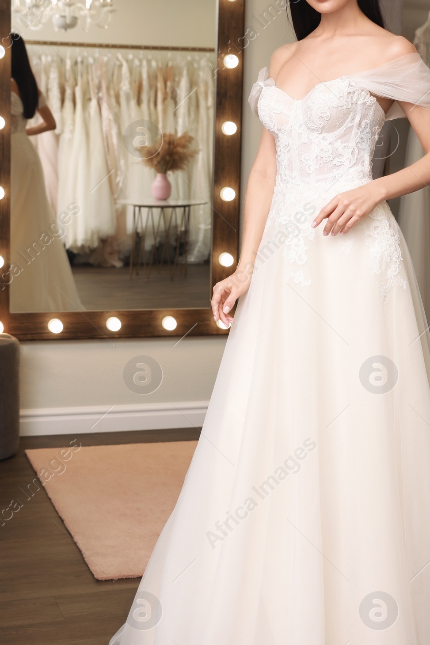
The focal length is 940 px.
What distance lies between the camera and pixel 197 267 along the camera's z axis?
4.27 meters

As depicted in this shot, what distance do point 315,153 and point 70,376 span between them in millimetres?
2433

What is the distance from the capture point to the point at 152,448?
13.3 ft

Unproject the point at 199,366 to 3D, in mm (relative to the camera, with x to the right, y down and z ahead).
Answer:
(-69, 200, 4381)

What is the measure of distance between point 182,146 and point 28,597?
216 centimetres

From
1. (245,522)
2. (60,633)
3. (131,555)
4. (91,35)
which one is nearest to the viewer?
(245,522)

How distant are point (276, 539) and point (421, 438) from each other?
37 centimetres

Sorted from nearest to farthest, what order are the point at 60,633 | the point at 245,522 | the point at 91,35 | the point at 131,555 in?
the point at 245,522, the point at 60,633, the point at 131,555, the point at 91,35

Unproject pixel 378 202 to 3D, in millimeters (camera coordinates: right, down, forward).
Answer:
(339, -250, 1924)

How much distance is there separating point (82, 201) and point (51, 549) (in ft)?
5.34

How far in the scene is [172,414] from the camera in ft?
14.4

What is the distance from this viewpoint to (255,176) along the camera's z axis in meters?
2.25

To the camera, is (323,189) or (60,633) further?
(60,633)

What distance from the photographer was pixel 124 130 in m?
4.06

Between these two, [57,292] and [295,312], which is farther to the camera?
[57,292]

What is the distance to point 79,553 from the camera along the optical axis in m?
2.98

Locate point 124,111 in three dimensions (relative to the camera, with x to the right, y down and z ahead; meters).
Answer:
(-0.39, -0.92, 4.04)

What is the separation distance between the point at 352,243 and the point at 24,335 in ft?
7.95

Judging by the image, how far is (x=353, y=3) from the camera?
2.07 metres

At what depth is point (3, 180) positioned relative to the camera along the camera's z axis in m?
3.98

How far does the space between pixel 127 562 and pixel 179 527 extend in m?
0.83

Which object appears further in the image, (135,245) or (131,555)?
(135,245)

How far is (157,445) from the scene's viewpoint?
4.10 m
